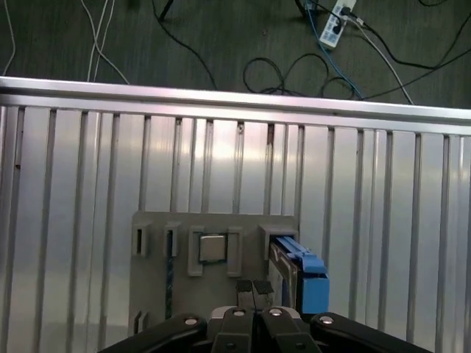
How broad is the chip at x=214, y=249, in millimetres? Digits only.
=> 33
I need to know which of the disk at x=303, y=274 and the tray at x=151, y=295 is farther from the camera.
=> tray
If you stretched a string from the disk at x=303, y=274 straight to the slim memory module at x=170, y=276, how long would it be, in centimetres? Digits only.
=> 18.9
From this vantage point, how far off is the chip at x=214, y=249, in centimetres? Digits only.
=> 35.6
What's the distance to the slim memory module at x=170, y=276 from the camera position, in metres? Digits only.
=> 0.350
